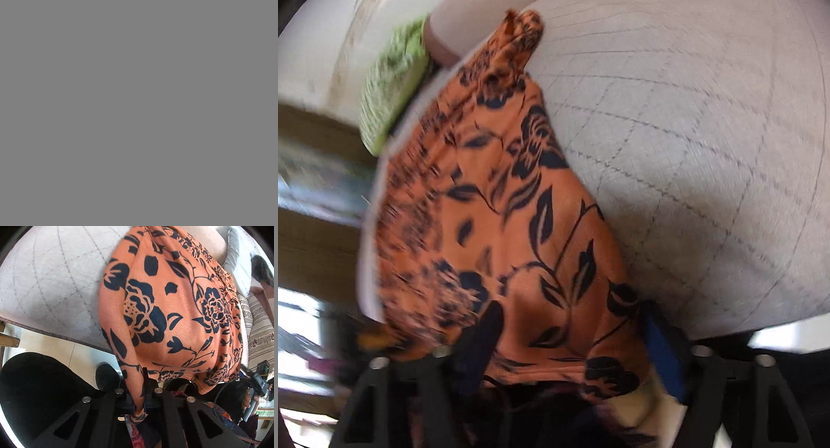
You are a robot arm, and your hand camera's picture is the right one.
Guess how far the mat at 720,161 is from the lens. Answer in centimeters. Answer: The camera is 8.9 centimeters from the mat at 720,161.
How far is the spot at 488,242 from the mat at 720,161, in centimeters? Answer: Roughly 15.2 centimeters in a straight line.
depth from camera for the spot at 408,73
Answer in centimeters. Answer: Maybe 51.1 centimeters.
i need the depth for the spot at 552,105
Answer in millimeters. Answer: The camera is 177 millimeters from the spot at 552,105.
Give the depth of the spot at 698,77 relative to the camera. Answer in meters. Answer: The spot at 698,77 sits about 0.101 meters away.
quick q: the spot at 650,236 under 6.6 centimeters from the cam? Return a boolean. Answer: false
